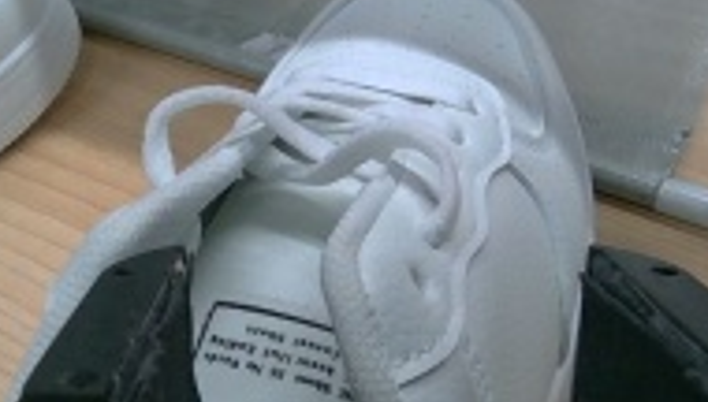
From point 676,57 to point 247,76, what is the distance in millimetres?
163

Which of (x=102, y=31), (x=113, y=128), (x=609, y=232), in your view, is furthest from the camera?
(x=102, y=31)

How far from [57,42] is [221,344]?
20.5 centimetres

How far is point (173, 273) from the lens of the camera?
0.091 meters

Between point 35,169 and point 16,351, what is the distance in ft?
0.267

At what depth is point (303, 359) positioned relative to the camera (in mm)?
145

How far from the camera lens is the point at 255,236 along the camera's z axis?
0.520ft

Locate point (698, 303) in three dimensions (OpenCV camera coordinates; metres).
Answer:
(0.036, 0.011, 0.085)

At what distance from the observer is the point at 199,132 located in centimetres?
29.9

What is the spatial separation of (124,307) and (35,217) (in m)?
0.217

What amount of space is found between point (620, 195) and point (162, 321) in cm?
21.6

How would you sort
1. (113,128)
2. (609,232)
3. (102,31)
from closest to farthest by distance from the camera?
(609,232) < (113,128) < (102,31)

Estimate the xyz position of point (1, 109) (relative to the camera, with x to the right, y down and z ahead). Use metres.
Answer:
(-0.129, -0.033, 0.293)

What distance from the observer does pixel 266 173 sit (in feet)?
0.532

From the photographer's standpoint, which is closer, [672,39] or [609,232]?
[609,232]

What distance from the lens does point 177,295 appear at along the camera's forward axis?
0.290 ft

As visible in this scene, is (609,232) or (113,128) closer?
(609,232)

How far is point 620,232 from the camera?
0.261 m

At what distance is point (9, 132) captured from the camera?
0.297 meters

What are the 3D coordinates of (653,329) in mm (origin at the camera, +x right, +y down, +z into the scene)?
(30, 13, 81)

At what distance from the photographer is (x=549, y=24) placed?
13.19 inches
